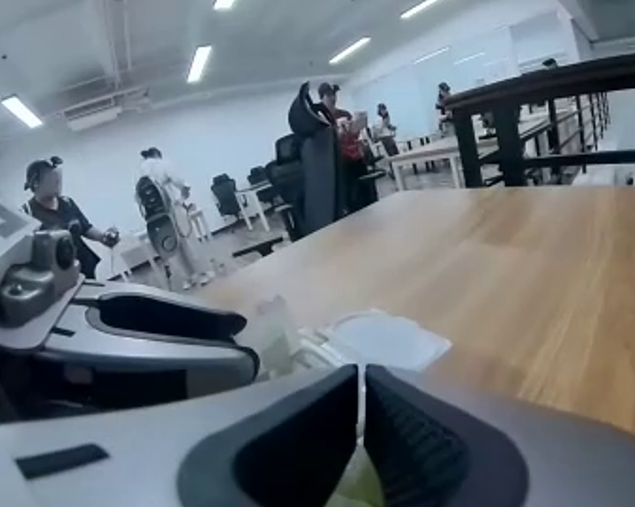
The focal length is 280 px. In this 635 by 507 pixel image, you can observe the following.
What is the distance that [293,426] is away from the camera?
73 millimetres

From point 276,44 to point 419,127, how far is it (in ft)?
11.226

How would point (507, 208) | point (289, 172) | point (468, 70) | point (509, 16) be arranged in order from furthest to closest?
point (468, 70), point (509, 16), point (289, 172), point (507, 208)

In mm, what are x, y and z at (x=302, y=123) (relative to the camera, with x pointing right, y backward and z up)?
(-65, -996, 480)

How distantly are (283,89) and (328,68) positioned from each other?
47.30 inches

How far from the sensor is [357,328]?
0.219 meters

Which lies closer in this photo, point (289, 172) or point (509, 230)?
point (509, 230)

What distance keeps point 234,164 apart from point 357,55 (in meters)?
3.611

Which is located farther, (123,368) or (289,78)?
(289,78)

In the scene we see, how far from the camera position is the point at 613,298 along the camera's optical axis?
0.184m

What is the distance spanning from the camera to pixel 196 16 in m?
3.354

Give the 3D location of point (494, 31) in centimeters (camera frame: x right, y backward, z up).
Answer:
(287.6, -336.3, 373.4)

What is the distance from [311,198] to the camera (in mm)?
1148

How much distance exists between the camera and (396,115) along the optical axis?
5.455m

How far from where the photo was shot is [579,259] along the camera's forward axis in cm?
25.5

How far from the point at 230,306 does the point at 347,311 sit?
0.743 feet

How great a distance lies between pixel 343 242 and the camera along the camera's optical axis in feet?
1.962

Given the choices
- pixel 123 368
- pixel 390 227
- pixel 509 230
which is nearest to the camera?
pixel 123 368

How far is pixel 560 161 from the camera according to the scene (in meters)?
0.591

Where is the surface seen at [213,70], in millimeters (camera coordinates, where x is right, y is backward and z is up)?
(-2208, -5040, 3622)

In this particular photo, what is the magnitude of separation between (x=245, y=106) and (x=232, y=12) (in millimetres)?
2051

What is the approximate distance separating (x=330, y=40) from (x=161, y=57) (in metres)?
3.420
